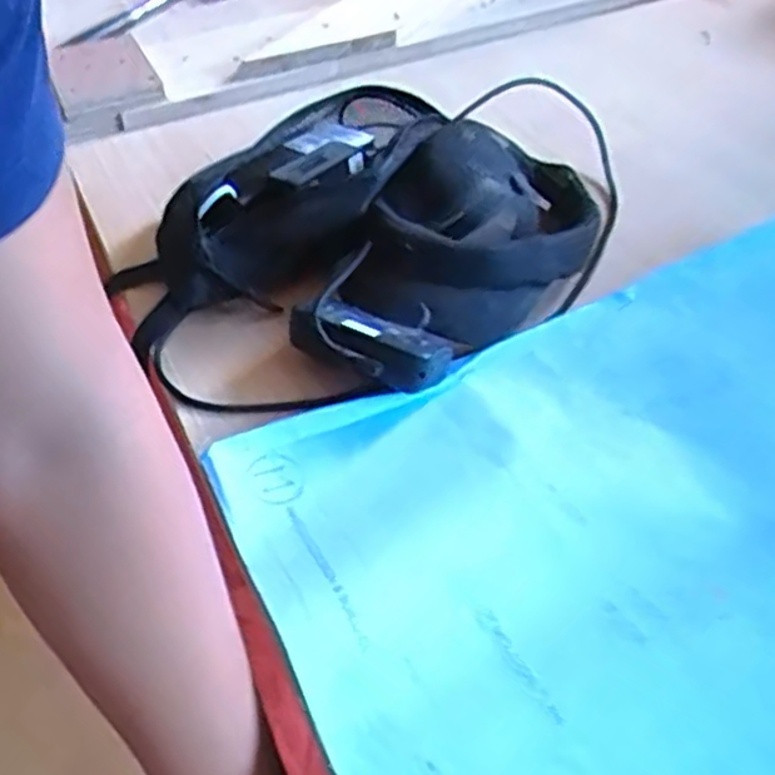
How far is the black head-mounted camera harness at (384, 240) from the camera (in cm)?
62.9
